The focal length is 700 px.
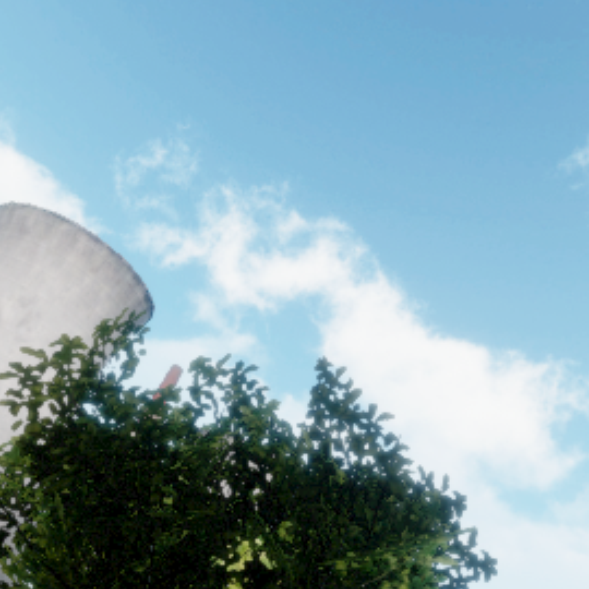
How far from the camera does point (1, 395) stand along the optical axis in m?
72.7

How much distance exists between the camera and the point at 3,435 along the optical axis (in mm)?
71503

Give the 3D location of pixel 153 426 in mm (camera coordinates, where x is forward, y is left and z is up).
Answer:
(8222, 1728, -1620)

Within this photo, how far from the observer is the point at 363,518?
10.8m

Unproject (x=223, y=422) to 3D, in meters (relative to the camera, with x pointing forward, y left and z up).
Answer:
(9.60, 1.03, -1.82)

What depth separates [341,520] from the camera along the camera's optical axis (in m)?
8.62

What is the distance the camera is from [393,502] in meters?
11.8

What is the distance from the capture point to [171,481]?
8.09 metres

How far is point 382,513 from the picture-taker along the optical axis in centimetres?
1123

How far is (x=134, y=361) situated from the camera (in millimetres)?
9200

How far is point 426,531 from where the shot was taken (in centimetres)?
1030
